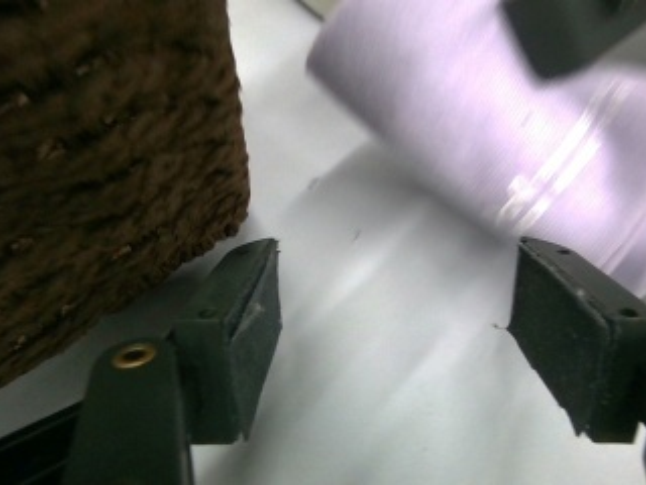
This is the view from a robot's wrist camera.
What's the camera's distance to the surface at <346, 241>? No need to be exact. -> 5 inches
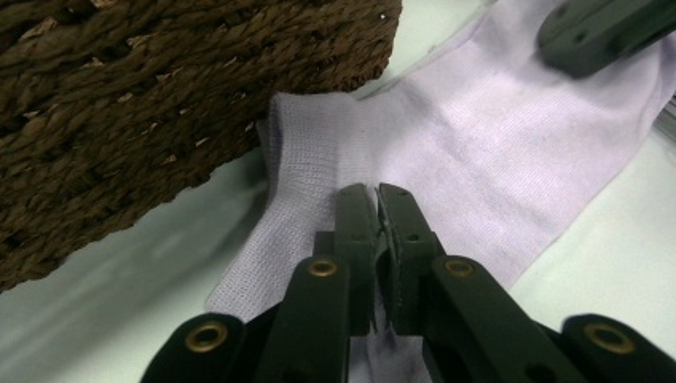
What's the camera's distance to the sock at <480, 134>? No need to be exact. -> 4 inches
